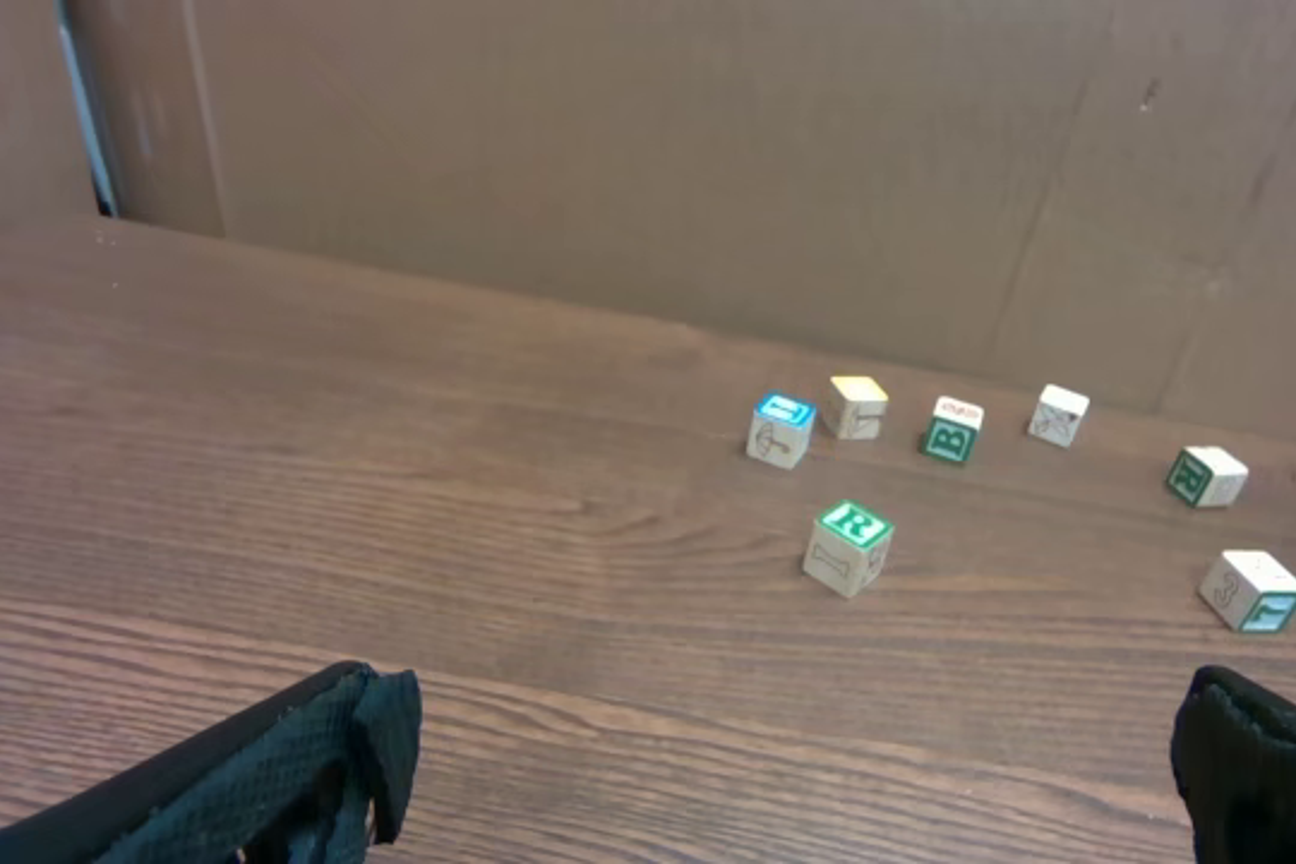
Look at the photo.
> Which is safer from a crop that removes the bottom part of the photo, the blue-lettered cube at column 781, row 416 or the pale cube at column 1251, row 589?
the blue-lettered cube
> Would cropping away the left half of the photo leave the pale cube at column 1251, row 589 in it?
yes
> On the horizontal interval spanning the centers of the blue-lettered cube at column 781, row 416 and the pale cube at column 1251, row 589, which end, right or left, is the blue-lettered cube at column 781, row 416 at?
left
